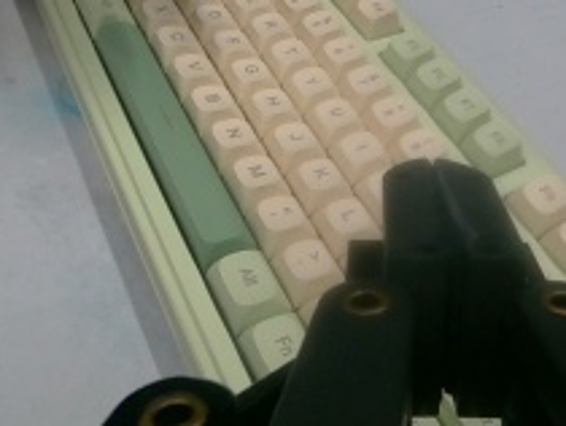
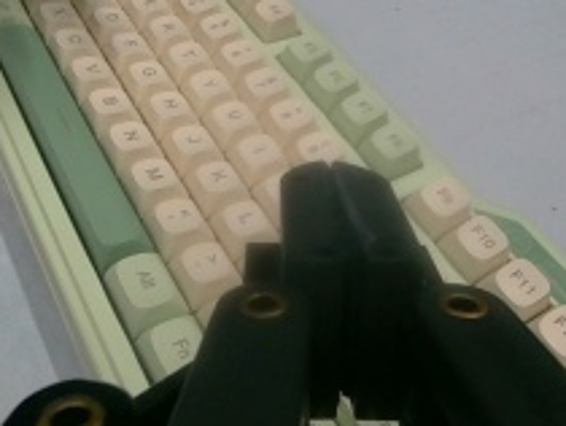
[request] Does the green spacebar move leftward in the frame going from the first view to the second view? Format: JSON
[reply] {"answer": "yes"}
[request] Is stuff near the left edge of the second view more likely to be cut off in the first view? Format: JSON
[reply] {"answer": "no"}
